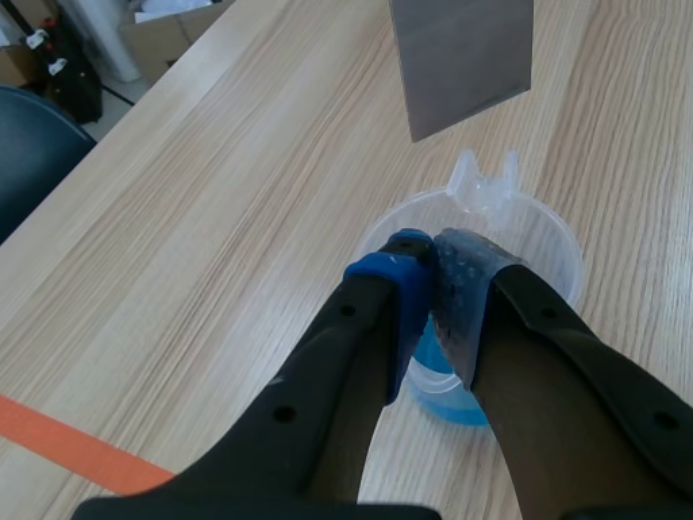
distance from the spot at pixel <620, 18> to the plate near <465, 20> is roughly thirty-eight centimetres
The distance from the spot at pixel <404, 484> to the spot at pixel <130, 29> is two hundred one centimetres.
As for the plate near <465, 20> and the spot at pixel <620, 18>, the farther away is the spot at pixel <620, 18>.
